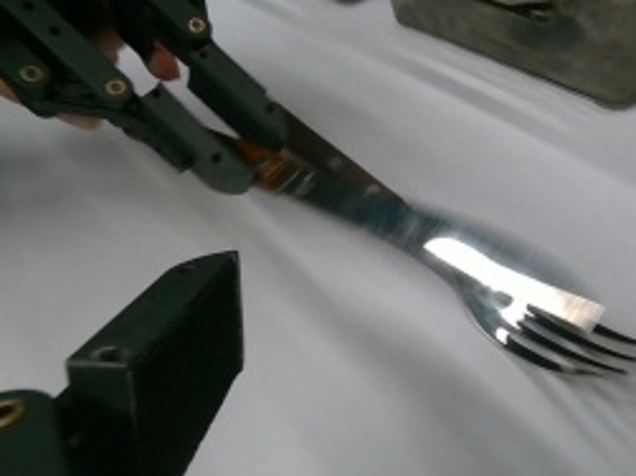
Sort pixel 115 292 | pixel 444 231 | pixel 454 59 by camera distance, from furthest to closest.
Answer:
pixel 454 59, pixel 115 292, pixel 444 231

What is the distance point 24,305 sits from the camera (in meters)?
0.255

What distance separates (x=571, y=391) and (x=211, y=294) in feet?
0.387

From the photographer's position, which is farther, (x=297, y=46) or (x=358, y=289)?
(x=297, y=46)

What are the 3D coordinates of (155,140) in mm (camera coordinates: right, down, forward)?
(-52, -31, 186)

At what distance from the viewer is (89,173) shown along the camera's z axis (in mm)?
305

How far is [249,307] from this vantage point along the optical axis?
0.694 feet

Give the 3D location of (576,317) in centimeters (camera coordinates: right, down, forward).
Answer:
(8.1, 2.5, 16.4)

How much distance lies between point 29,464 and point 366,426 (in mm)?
125

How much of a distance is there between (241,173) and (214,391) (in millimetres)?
110

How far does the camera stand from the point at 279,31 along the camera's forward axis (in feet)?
1.115

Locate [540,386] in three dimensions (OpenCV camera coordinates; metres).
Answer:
(0.066, 0.044, 0.155)

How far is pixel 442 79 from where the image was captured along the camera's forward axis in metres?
0.260

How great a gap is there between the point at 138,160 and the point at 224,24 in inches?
4.99

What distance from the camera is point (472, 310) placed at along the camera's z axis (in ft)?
0.586

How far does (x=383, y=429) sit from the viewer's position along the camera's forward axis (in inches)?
6.47

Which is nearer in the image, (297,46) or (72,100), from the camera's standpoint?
(72,100)

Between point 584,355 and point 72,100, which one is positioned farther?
point 72,100

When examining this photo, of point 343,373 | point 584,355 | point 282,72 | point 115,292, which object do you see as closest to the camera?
point 584,355

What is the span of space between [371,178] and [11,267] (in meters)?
0.177

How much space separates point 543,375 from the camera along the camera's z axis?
157mm

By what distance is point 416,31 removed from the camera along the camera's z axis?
0.961 feet

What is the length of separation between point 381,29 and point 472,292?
0.601ft
